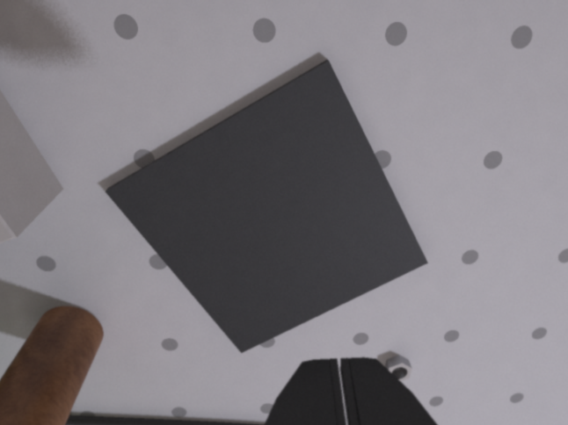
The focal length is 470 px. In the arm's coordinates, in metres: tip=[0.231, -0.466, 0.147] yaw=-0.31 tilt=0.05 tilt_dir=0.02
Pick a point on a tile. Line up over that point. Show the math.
Tile: at (274, 212)
Going straight down, the gripper lands at: (306, 205)
Gap right in the picture ~ -0.014 m
Gap up in the picture ~ -0.002 m
Picture right, in the arm's axes = (cos(yaw), sin(yaw)) = (cos(-0.31), sin(-0.31)) = (0.952, -0.305)
Picture up, in the arm's axes = (-sin(yaw), cos(yaw)) = (0.305, 0.952)
Move = gap right * picture right + gap up * picture up = -0.014 * (0.952, -0.305) + (-0.002) * (0.305, 0.952) = (-0.014, 0.002) m
Target = tip + move = (0.231, -0.466) + (-0.014, 0.002) = (0.217, -0.464) m
Length of the move = sqrt((-0.014)**2 + 0.002**2) = 0.014 m
Lined up before moving (within 0.02 m)? 0.014 < 0.02, so yes
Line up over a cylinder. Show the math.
Cylinder: at (40, 391)
Going straight down, the gripper lands at: (306, 205)
Gap right in the picture ~ -0.109 m
Gap up in the picture ~ -0.051 m
Picture right, in the arm's axes = (cos(yaw), sin(yaw)) = (cos(-0.31), sin(-0.31)) = (0.952, -0.305)
Picture up, in the arm's axes = (-sin(yaw), cos(yaw)) = (0.305, 0.952)
Move = gap right * picture right + gap up * picture up = -0.109 * (0.952, -0.305) + (-0.051) * (0.305, 0.952) = (-0.119, -0.015) m
Target = tip + move = (0.231, -0.466) + (-0.119, -0.015) = (0.112, -0.481) m
Length of the move = sqrt((-0.119)**2 + (-0.015)**2) = 0.120 m
Lined up before moving (within 0.02 m)? 0.120 >= 0.02, so no
